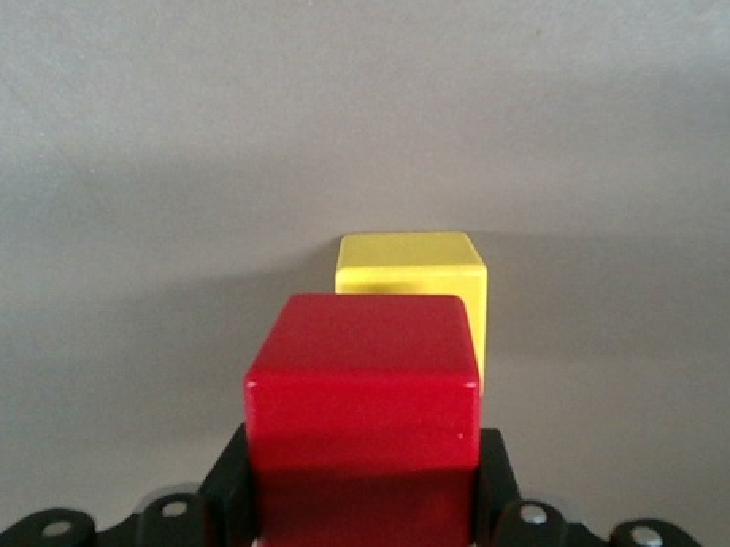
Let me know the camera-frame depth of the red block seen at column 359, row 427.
Approximately 13.3 cm.

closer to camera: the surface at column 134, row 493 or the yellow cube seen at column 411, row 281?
The yellow cube seen at column 411, row 281, by the look of it.

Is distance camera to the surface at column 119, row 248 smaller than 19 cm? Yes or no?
No.

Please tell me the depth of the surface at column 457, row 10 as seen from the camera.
Around 22.5 cm.

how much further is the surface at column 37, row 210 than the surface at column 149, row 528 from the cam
Close to 13.8 cm.

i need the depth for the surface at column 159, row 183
It's about 24.8 cm away.

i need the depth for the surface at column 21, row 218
The camera is 25.4 cm from the surface at column 21, row 218.

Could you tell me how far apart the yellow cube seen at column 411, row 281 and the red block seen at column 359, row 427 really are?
Roughly 8.2 cm.

